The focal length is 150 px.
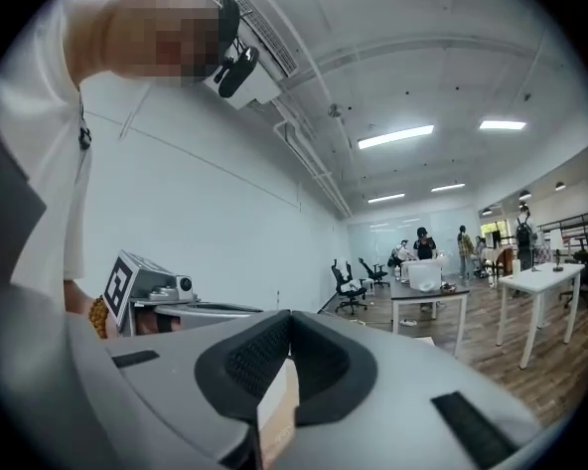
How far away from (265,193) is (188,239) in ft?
3.666

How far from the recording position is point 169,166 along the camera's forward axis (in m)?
0.908

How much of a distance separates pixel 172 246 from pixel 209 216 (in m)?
0.404

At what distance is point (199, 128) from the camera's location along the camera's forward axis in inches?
44.29

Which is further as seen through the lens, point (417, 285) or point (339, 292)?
point (339, 292)

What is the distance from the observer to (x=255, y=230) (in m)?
1.642

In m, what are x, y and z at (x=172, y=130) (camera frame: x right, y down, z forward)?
(-1.041, -0.884, 0.901)

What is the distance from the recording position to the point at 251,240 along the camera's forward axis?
1568 mm

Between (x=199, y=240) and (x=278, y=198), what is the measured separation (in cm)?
124.8

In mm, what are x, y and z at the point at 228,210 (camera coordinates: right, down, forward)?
(-630, -239, 1370)

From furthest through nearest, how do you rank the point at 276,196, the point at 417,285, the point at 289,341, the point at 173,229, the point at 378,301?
the point at 378,301, the point at 276,196, the point at 417,285, the point at 173,229, the point at 289,341

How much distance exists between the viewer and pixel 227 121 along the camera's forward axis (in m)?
1.430

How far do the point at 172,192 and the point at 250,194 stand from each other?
85.3 centimetres

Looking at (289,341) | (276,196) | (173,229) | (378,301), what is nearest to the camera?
(289,341)

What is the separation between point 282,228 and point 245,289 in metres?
0.964

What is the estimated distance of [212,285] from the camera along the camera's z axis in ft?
3.656

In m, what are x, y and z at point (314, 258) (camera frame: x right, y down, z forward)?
(0.366, 0.431, 2.665)

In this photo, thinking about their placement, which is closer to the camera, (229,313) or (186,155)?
(229,313)

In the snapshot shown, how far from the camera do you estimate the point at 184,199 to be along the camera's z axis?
3.319 ft

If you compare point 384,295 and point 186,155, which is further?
point 384,295

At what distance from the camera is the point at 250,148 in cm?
172.3

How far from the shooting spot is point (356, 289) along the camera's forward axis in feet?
8.662

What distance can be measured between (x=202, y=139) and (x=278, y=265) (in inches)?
64.38
